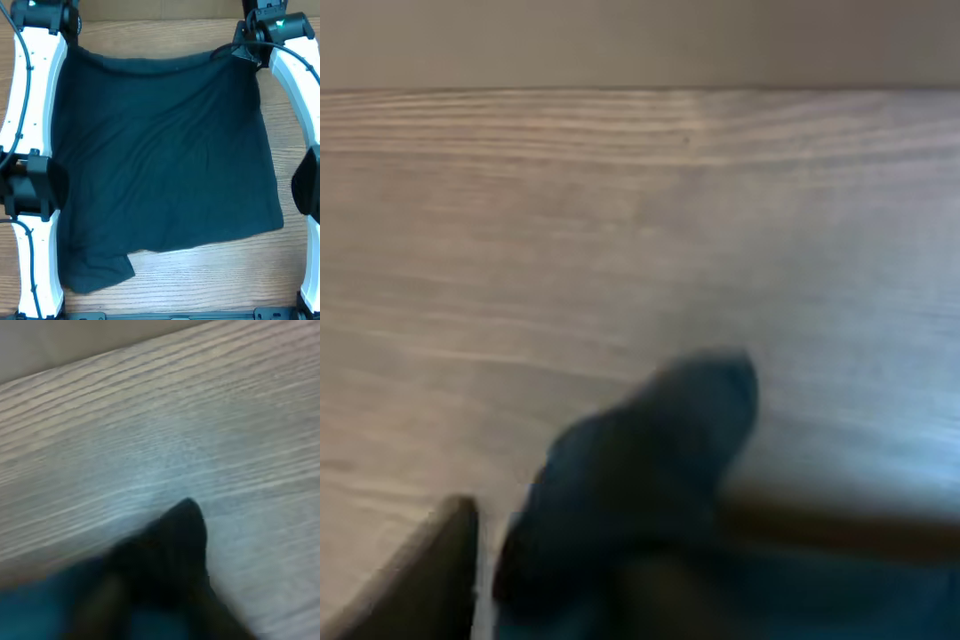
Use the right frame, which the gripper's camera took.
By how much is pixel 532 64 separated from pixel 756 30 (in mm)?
128

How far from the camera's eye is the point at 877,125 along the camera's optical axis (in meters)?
0.304

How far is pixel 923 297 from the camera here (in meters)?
0.283

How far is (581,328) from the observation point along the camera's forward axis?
0.320 meters

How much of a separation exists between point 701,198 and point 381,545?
0.273 metres

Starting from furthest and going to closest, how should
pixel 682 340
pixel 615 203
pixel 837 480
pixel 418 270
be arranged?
pixel 418 270 → pixel 615 203 → pixel 682 340 → pixel 837 480

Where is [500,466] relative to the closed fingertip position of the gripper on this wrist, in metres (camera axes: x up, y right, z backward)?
(-0.048, -0.062, -0.223)

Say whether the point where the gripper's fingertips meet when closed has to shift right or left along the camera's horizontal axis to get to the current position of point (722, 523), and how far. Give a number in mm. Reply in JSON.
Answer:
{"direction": "right", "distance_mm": 55}

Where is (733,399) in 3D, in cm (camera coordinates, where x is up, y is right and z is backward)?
(-3.8, 4.4, -29.1)

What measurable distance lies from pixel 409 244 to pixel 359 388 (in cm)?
9.9

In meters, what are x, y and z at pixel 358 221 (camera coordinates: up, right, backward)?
(0.069, -0.195, -0.375)

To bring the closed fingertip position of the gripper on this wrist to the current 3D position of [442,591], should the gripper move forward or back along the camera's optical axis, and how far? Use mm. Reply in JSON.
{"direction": "back", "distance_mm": 27}

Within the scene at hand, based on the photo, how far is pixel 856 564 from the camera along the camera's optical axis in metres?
0.265

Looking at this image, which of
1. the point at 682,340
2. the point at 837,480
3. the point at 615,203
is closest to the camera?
the point at 837,480

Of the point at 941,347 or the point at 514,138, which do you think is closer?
the point at 941,347

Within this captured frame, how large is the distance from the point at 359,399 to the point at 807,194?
0.288m

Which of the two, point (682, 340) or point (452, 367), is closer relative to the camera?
point (682, 340)

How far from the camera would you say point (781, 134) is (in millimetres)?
314

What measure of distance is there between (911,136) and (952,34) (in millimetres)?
46

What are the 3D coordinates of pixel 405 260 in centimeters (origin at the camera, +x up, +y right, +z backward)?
(3.9, -15.2, -35.9)

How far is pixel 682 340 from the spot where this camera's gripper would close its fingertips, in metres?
0.217

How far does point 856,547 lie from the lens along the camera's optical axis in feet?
0.885

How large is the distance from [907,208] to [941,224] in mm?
16

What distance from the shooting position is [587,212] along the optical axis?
33.3 cm

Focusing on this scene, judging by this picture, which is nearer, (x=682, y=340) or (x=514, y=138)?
(x=682, y=340)

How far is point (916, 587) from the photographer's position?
25.5cm

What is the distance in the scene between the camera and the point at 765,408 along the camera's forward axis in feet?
0.952
